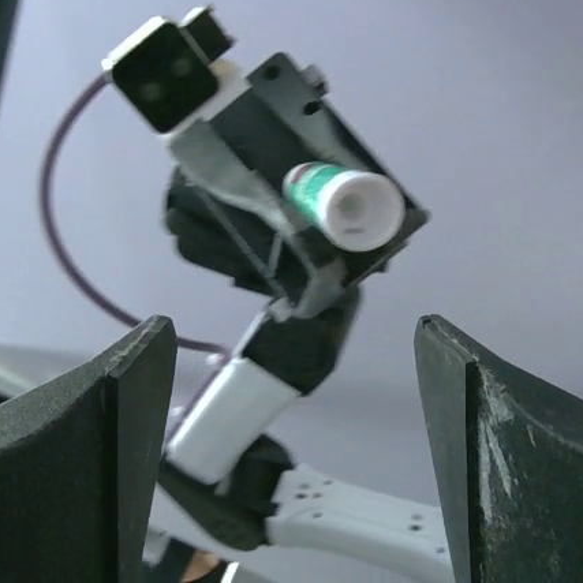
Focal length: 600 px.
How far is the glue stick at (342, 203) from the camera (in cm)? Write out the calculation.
Physical size ≈ 1.9 cm
Endpoints: (334, 243), (350, 170)
Size in the image = √((350 - 334)² + (243 - 170)²) = 75 px
Depth = focal length · physical size / size in the image = 600 · 1.9 / 75 = 15.2 cm
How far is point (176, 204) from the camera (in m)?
0.356
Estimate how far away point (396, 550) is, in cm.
50.3
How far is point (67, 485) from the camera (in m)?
0.081
